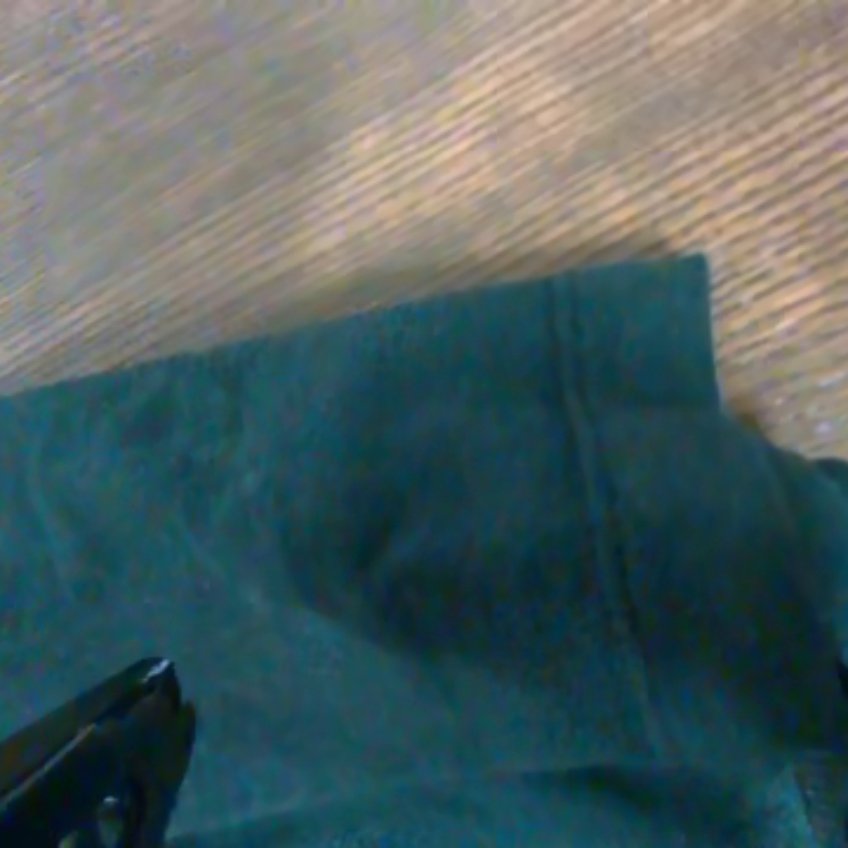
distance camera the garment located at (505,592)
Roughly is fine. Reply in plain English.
The distance from the camera to the garment is 4 inches.

